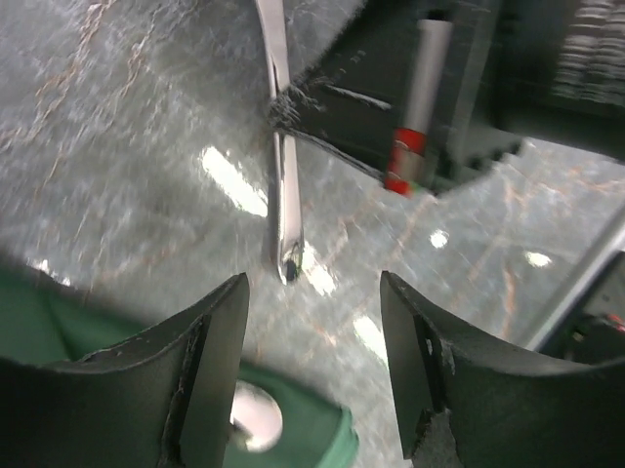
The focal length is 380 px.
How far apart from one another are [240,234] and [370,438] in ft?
0.567

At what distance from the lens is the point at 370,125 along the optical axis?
0.145 meters

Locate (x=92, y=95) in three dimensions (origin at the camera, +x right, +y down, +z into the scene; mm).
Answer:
(-93, -58, 156)

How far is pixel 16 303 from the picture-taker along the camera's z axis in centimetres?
14.4

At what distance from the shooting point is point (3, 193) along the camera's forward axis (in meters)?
0.150

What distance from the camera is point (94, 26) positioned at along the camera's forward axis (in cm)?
15.2

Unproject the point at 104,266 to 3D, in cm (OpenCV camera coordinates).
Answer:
(-9.5, 1.4, 17.0)

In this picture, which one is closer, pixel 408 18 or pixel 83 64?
pixel 408 18

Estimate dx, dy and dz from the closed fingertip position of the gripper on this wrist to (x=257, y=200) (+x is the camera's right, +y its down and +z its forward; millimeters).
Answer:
(-29, -36, 46)

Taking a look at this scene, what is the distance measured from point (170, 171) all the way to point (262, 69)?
0.066 m

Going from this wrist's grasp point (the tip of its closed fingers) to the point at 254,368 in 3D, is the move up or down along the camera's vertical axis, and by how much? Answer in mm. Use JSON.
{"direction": "down", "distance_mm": 52}

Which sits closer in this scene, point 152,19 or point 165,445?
point 165,445

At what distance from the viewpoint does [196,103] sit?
0.174 m

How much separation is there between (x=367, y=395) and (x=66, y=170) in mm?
214

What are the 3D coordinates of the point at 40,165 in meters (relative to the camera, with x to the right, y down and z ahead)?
(-0.112, -0.028, 0.153)

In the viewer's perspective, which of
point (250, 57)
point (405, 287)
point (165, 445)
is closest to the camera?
point (165, 445)

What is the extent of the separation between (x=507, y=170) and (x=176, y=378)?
0.265 metres

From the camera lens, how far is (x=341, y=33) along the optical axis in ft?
0.466

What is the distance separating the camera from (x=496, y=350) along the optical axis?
0.262 ft

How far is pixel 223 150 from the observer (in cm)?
18.3

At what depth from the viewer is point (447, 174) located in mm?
115

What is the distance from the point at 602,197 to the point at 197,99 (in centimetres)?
34.0

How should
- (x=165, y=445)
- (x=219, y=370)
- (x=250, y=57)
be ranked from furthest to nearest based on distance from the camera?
(x=250, y=57) > (x=219, y=370) > (x=165, y=445)

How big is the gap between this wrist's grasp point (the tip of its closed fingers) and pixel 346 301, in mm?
86

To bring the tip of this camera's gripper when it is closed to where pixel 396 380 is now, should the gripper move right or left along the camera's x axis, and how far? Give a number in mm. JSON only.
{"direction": "right", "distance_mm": 27}

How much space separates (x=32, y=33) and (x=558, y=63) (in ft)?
0.586

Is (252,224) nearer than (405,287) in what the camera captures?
No
